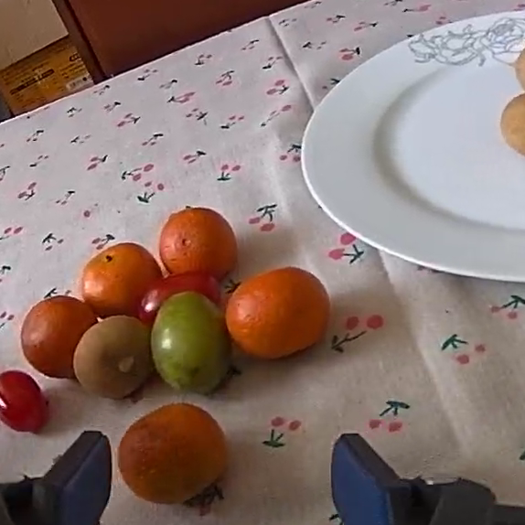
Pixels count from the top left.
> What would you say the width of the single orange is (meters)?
0.031 meters
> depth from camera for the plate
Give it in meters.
0.245 meters
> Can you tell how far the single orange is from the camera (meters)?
0.177 meters
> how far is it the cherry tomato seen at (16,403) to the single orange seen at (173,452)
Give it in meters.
0.081 meters
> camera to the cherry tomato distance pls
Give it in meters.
0.231 meters
